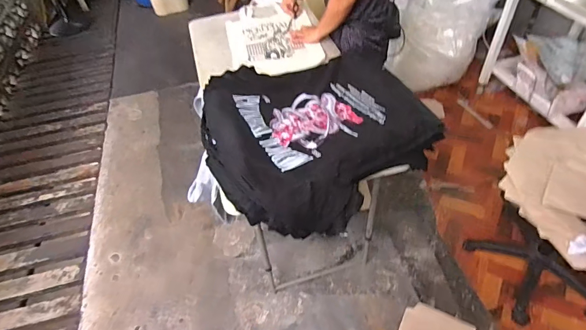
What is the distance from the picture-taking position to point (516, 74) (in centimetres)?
223.5

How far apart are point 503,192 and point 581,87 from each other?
1.205 meters

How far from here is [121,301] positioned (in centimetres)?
174.0

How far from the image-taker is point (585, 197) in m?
1.196

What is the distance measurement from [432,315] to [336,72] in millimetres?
1108

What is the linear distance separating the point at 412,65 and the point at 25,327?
2677 millimetres

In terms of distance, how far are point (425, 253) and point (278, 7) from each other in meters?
1.494

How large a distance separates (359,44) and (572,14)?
1.164 m

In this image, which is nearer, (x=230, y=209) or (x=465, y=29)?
(x=230, y=209)

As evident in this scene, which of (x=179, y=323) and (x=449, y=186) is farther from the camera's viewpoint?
(x=449, y=186)

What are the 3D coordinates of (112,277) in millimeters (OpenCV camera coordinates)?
(-891, 553, 1801)

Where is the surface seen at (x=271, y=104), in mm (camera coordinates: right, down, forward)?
(-70, -196, 1183)

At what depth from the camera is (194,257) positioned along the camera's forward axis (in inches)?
73.57

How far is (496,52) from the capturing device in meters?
2.428

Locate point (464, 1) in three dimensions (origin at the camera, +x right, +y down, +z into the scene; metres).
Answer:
(1.037, -0.988, 2.204)

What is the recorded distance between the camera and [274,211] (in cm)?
99.8

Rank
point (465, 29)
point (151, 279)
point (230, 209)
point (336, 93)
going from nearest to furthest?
point (230, 209)
point (336, 93)
point (151, 279)
point (465, 29)

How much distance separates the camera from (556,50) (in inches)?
87.90

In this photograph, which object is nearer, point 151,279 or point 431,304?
point 431,304

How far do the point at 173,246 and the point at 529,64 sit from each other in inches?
87.94

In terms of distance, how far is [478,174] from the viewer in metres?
2.127

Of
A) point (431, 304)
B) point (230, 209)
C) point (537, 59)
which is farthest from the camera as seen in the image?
point (537, 59)

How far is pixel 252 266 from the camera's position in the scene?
177.7 centimetres
